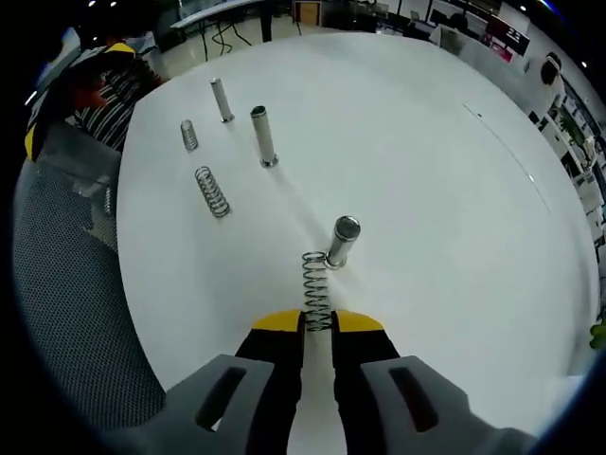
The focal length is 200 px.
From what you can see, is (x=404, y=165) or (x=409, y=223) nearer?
(x=409, y=223)

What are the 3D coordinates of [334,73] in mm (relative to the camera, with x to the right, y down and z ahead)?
(40, -249, 258)

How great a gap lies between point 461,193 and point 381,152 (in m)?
0.096

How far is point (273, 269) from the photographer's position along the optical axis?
0.135m

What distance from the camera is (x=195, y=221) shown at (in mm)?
150

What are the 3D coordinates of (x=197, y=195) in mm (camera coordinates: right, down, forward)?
(-102, -27, 160)

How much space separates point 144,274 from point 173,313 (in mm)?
50

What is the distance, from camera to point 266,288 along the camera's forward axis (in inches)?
5.08

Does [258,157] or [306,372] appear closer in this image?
[306,372]

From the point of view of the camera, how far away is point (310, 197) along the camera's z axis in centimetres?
15.8

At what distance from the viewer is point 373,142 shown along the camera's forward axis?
0.186m

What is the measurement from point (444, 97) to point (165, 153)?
0.462 metres

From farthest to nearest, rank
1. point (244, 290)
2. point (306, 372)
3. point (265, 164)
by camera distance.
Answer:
point (265, 164), point (244, 290), point (306, 372)

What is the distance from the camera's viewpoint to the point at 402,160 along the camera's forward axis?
17.6 centimetres

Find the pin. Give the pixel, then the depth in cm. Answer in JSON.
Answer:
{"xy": [341, 242], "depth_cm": 9.7}

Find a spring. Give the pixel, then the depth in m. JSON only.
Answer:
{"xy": [314, 279], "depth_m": 0.132}

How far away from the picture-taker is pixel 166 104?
24.4cm

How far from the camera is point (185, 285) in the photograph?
128 mm

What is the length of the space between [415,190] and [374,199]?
0.144ft
